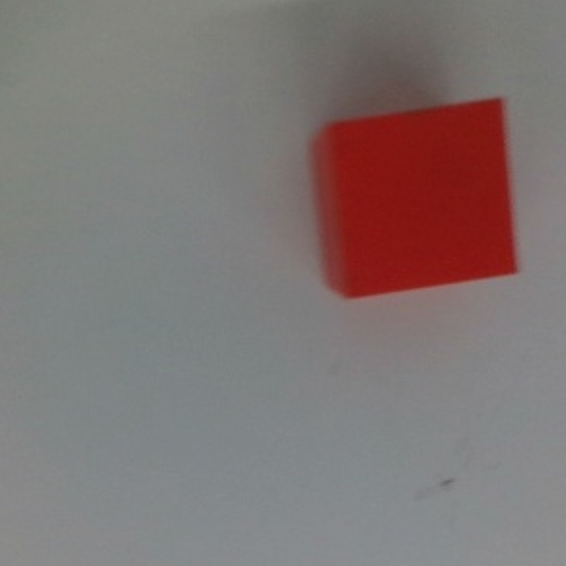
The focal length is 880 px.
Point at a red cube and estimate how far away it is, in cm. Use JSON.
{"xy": [419, 195], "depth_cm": 24.3}
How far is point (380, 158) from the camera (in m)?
0.241
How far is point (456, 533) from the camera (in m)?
0.303
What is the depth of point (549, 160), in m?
0.289
